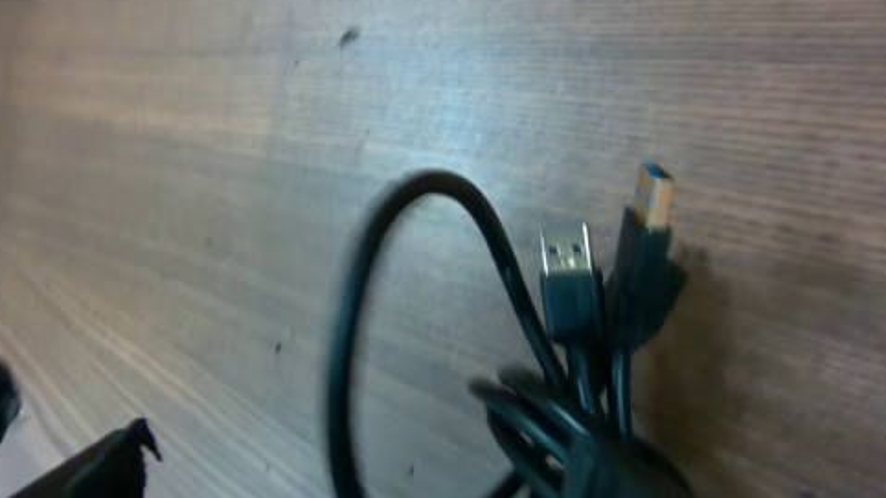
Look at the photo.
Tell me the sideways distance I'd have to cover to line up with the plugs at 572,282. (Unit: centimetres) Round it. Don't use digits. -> right by five centimetres
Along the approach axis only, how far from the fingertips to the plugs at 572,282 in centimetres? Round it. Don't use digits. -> six centimetres
